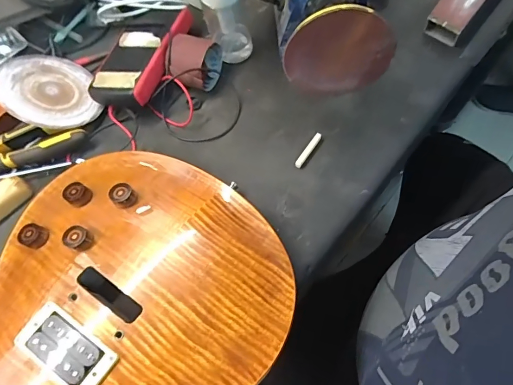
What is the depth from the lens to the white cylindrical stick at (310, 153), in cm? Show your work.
Opposite edges: (321, 134), (296, 169)
Physical size across the line of sight ≈ 5.5 cm
Size in the image = √((321 - 296)² + (169 - 134)²) = 43 px
Focal length ≈ 370 px
Distance = focal length · physical size / size in the image = 370 · 5.5 / 43 = 47.3 cm
